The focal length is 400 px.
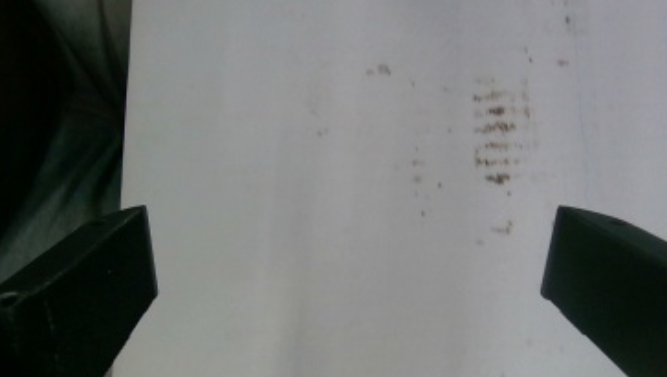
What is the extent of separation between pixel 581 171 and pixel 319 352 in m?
0.207

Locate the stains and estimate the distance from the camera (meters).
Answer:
(495, 141), 0.267 meters

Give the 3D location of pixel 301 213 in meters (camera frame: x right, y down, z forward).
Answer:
(-0.020, 0.015, 0.243)

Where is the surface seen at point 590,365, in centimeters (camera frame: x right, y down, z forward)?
(16.3, 11.2, 25.8)

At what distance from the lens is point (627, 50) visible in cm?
28.7

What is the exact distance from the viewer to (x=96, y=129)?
0.350 metres

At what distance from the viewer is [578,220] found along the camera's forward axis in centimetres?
8.8

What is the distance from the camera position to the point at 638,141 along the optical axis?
0.920 feet

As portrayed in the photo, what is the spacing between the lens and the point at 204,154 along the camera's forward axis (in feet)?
0.785

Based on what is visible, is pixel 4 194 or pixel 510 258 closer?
pixel 510 258

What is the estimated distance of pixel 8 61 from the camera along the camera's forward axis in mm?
290

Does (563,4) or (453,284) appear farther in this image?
(563,4)

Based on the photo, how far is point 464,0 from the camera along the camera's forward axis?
0.275 m

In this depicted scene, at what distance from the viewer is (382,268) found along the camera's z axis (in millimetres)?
247

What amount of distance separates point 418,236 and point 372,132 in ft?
0.235

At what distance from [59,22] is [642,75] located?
18.11 inches

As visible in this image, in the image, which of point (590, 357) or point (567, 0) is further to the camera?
point (567, 0)

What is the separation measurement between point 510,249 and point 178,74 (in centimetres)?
23.7
